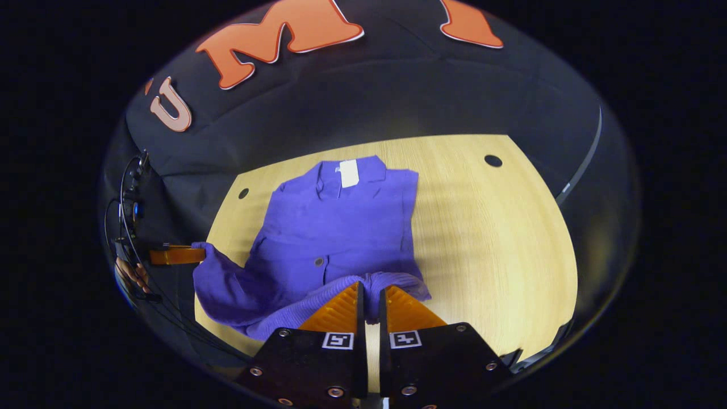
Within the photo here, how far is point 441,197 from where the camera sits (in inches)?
14.98

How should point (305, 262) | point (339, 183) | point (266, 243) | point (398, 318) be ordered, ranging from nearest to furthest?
point (398, 318) < point (305, 262) < point (266, 243) < point (339, 183)

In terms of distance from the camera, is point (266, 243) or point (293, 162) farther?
point (293, 162)

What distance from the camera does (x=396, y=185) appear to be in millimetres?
416

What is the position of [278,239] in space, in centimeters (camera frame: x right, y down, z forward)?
(-20.2, 7.7, 38.8)

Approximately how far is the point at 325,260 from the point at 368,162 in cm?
31.0

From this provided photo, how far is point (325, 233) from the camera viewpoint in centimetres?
37.4

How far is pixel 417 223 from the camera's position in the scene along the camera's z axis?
35.7 cm

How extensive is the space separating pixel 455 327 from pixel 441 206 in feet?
1.098

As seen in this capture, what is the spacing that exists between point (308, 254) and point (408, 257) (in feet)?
0.642

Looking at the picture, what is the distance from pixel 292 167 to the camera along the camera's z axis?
0.580 meters

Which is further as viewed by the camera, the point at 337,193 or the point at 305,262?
the point at 337,193

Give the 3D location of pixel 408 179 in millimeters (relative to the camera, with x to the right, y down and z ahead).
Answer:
(103, -81, 416)

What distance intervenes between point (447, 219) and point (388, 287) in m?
0.268

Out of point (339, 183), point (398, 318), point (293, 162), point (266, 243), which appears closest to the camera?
point (398, 318)

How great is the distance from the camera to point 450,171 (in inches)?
16.47

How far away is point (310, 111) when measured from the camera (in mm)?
395

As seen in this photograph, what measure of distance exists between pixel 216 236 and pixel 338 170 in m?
0.517

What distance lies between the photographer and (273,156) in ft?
1.862

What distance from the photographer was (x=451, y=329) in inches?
2.44

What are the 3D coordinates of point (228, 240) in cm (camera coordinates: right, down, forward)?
(-44.0, 10.8, 46.0)

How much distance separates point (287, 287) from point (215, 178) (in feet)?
2.042

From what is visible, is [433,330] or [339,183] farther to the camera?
[339,183]
